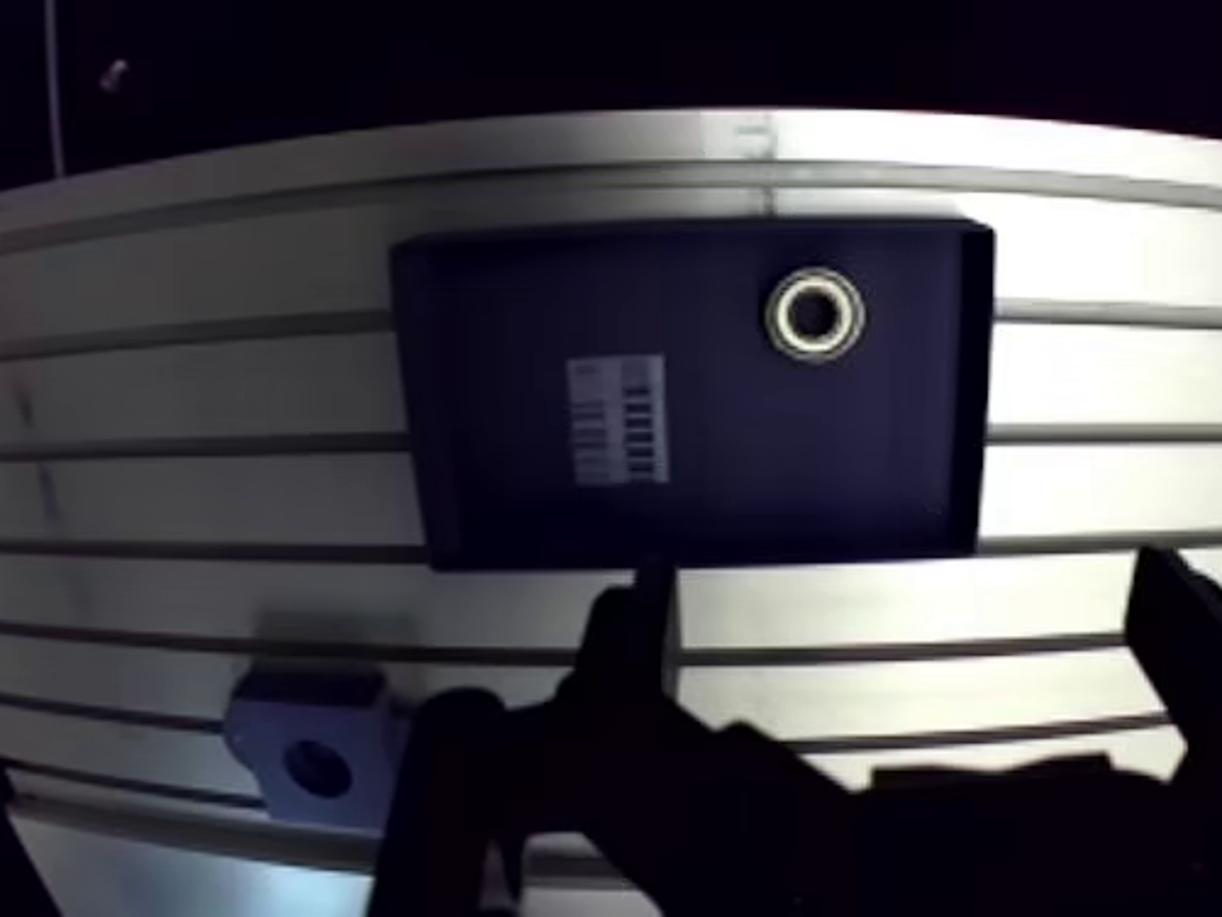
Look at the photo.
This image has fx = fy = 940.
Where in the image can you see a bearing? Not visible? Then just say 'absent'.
(815, 308)
